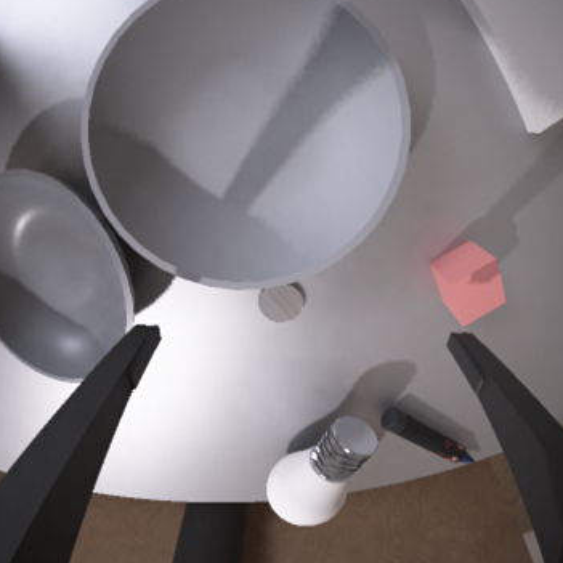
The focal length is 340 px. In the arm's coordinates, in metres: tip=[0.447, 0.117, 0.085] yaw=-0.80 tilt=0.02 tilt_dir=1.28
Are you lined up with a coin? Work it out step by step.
Coin: at (281, 302)
Spot straight below the gripper: (304, 284)
Offset right in the picture ≈ -0.009 m
Offset up in the picture ≈ -0.008 m
Picture right, in the arm's axes = (cos(yaw), sin(yaw)) = (cos(-0.80), sin(-0.80)) = (0.697, -0.717)
Picture up, in the arm's axes = (-sin(yaw), cos(yaw)) = (0.717, 0.697)
Move = offset right * picture right + offset up * picture up = -0.009 * (0.697, -0.717) + (-0.008) * (0.717, 0.697) = (-0.012, 0.001) m
New position = tip + move = (0.447, 0.117) + (-0.012, 0.001) = (0.435, 0.118) m
Distance to move = sqrt((-0.012)^2 + 0.001^2) = 0.012 m
Lined up (within 0.02 m)? 0.012 < 0.02, so yes
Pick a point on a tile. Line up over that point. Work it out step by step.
Tile: at (518, 12)
Spot straight below the gripper: (304, 284)
Offset right in the picture ≈ 0.083 m
Offset up in the picture ≈ 0.126 m
Picture right, in the arm's axes = (cos(yaw), sin(yaw)) = (cos(-0.80), sin(-0.80)) = (0.697, -0.717)
Picture up, in the arm's axes = (-sin(yaw), cos(yaw)) = (0.717, 0.697)
Move = offset right * picture right + offset up * picture up = 0.083 * (0.697, -0.717) + 0.126 * (0.717, 0.697) = (0.148, 0.028) m
New position = tip + move = (0.447, 0.117) + (0.148, 0.028) = (0.595, 0.145) m
Distance to move = sqrt(0.148^2 + 0.028^2) = 0.151 m
Lined up already (within 0.02 m)? 0.151 >= 0.02, so no
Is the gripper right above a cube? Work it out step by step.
Cube: at (469, 281)
Spot straight below the gripper: (304, 284)
Offset right in the picture ≈ 0.062 m
Offset up in the picture ≈ 0.014 m
Picture right, in the arm's axes = (cos(yaw), sin(yaw)) = (cos(-0.80), sin(-0.80)) = (0.697, -0.717)
Picture up, in the arm's axes = (-sin(yaw), cos(yaw)) = (0.717, 0.697)
Move = offset right * picture right + offset up * picture up = 0.062 * (0.697, -0.717) + 0.014 * (0.717, 0.697) = (0.053, -0.035) m
New position = tip + move = (0.447, 0.117) + (0.053, -0.035) = (0.500, 0.082) m
Distance to move = sqrt(0.053^2 + (-0.035)^2) = 0.064 m
Lined up (within 0.02 m)? 0.064 >= 0.02, so no
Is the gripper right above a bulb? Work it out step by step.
Bulb: at (321, 473)
Spot straight below the gripper: (304, 284)
Offset right in the picture ≈ 0.014 m
Offset up in the picture ≈ -0.087 m
Picture right, in the arm's axes = (cos(yaw), sin(yaw)) = (cos(-0.80), sin(-0.80)) = (0.697, -0.717)
Picture up, in the arm's axes = (-sin(yaw), cos(yaw)) = (0.717, 0.697)
Move = offset right * picture right + offset up * picture up = 0.014 * (0.697, -0.717) + (-0.087) * (0.717, 0.697) = (-0.053, -0.071) m
New position = tip + move = (0.447, 0.117) + (-0.053, -0.071) = (0.394, 0.046) m
Distance to move = sqrt((-0.053)^2 + (-0.071)^2) = 0.089 m
Lined up (within 0.02 m)? 0.089 >= 0.02, so no
